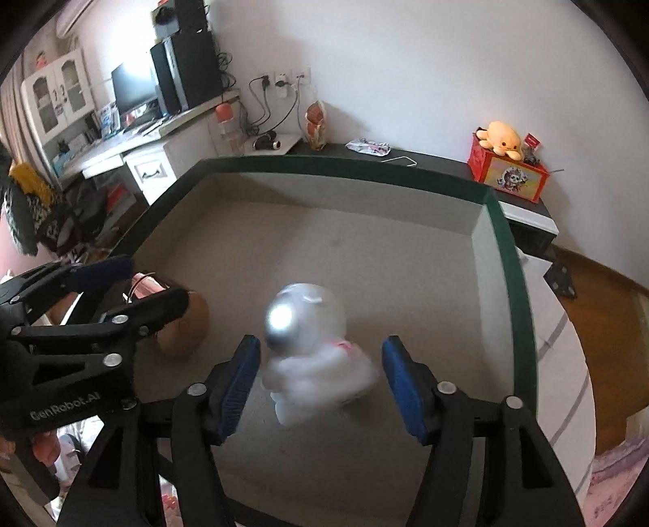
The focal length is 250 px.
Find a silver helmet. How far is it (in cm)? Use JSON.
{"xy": [312, 345], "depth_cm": 10.0}
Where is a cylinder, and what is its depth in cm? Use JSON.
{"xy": [183, 324], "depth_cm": 13.6}
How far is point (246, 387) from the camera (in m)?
0.09
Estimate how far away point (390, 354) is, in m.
0.10
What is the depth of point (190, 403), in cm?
6.4
